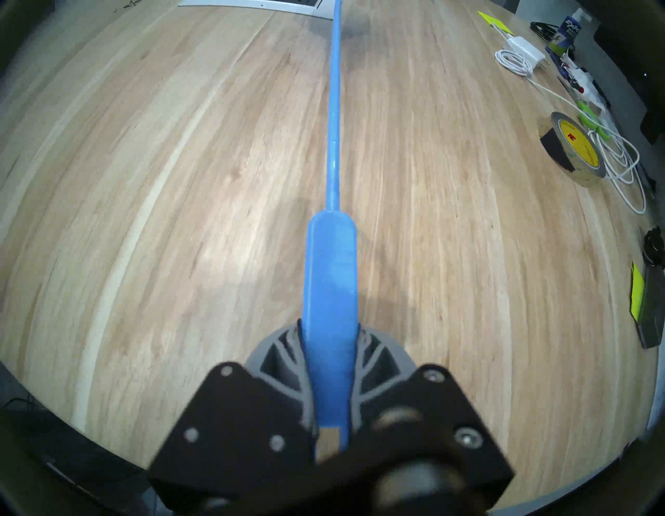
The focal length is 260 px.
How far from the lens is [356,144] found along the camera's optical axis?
0.222 meters

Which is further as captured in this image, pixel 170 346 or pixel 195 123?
pixel 195 123

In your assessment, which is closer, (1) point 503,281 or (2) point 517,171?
(1) point 503,281

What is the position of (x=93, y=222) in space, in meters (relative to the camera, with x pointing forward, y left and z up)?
(0.161, 0.174, 0.022)

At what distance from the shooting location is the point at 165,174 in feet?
0.603

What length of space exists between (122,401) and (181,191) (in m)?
0.147

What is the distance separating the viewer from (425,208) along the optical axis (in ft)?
0.683

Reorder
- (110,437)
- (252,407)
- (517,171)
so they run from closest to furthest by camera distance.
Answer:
(252,407)
(110,437)
(517,171)

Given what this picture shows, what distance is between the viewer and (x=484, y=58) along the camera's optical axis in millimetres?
346

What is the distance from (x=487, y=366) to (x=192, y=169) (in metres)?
0.268

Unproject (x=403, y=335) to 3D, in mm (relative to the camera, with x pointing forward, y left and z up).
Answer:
(167, -51, -56)

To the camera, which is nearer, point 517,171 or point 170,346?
point 170,346

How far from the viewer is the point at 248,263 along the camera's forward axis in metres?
0.169

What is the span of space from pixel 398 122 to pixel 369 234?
0.133 meters

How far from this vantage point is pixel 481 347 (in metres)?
0.172

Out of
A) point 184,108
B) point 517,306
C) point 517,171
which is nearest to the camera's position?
point 517,306

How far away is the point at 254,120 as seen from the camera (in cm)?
21.6

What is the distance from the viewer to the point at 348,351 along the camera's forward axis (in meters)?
0.105

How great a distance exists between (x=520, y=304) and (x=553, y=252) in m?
0.080

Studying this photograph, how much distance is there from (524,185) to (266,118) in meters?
0.269

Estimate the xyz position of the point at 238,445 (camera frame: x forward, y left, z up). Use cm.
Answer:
(5.1, 2.1, -4.4)

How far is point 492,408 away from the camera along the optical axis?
0.156m

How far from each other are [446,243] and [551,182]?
0.623ft
